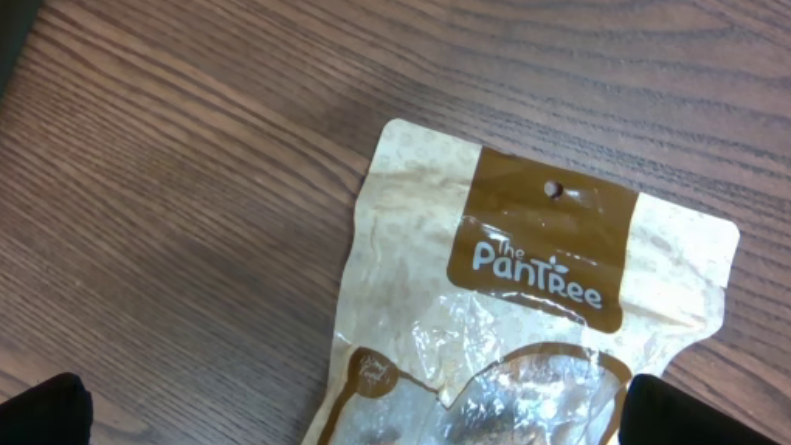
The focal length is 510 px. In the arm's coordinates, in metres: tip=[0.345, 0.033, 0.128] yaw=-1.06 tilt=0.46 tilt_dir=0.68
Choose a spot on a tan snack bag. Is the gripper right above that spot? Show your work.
Tan snack bag: at (537, 279)
Going straight down, the gripper lands at: (368, 305)
Offset right in the image ~ 0.066 m
Offset up in the image ~ 0.012 m
Image right, in the arm's axes = (cos(yaw), sin(yaw)) = (cos(-1.06), sin(-1.06)) = (0.489, -0.872)
Image up, in the arm's axes = (-sin(yaw), cos(yaw)) = (0.872, 0.489)
Move = offset right * image right + offset up * image up = 0.066 * (0.489, -0.872) + 0.012 * (0.872, 0.489) = (0.043, -0.052) m
Goal = tip + move = (0.345, 0.033) + (0.043, -0.052) = (0.388, -0.019) m
Length of the move = sqrt(0.043**2 + (-0.052)**2) = 0.067 m
Lined up (within 0.02 m)? 0.067 >= 0.02, so no
